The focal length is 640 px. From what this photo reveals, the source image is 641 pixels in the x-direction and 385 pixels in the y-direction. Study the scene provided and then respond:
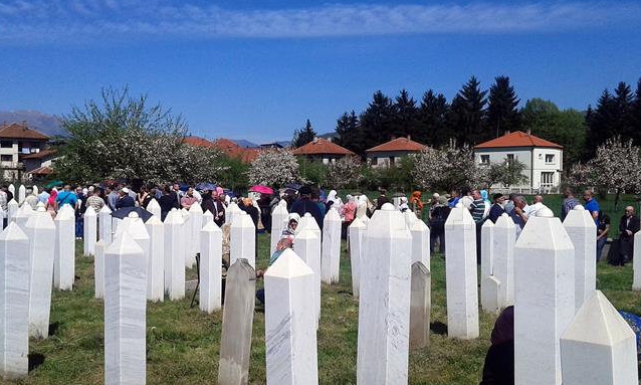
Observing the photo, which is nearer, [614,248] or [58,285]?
[58,285]

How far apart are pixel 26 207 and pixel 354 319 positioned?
6.35 meters

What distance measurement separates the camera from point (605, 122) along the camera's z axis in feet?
253

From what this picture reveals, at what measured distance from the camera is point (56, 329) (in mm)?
8664

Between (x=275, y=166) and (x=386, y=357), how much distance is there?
57884 mm

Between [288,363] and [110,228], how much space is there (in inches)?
440

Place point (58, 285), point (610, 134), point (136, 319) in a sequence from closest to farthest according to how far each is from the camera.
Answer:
1. point (136, 319)
2. point (58, 285)
3. point (610, 134)

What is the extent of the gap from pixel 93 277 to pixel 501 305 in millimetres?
8156

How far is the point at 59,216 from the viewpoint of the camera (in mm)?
12003

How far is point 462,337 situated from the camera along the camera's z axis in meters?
8.43

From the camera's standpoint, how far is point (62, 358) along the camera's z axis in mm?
7276

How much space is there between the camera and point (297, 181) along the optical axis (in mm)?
63276

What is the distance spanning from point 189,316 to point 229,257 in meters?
1.74

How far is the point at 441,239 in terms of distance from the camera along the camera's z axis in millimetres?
19004

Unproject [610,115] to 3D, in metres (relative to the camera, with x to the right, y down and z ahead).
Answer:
(34.18, -9.13, 76.34)

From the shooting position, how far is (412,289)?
307 inches

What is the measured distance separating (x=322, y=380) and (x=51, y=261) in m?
3.88

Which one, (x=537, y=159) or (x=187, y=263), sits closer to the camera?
(x=187, y=263)

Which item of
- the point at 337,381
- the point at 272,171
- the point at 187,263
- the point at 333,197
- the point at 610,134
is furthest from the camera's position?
the point at 610,134

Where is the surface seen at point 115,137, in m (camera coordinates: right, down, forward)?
(-11.31, -3.04, 34.78)

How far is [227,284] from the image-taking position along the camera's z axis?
6.15 metres

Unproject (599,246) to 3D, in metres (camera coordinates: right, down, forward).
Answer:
(6.92, 1.35, 16.05)

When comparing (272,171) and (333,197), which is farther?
(272,171)
